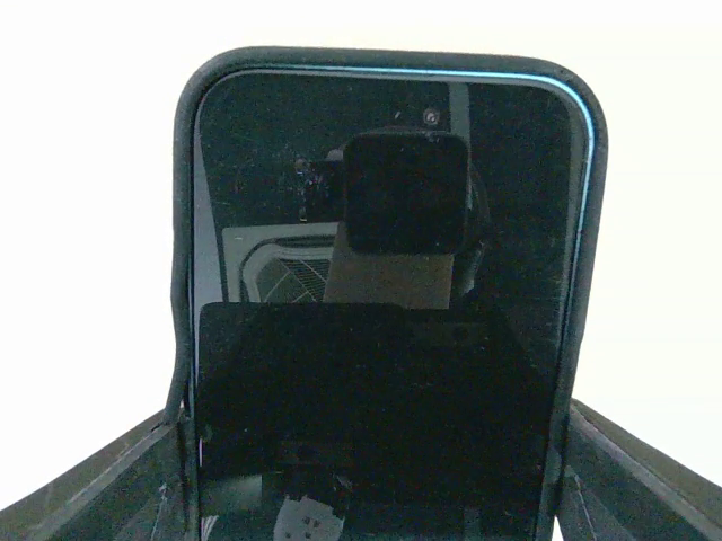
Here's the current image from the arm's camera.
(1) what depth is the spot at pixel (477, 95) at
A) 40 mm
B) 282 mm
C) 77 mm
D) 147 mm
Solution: C
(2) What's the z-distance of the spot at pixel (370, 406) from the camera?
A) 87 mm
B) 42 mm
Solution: A
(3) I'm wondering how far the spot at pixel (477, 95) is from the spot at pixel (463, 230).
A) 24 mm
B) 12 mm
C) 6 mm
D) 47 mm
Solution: A
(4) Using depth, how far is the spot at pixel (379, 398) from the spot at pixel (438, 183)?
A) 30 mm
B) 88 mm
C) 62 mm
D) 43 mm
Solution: D
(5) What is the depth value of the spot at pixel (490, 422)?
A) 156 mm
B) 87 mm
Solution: B
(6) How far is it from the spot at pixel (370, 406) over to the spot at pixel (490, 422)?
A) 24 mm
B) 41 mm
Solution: A
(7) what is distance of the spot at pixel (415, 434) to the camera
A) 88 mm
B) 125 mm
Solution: A
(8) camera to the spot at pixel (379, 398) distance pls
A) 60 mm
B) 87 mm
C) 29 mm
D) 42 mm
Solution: B
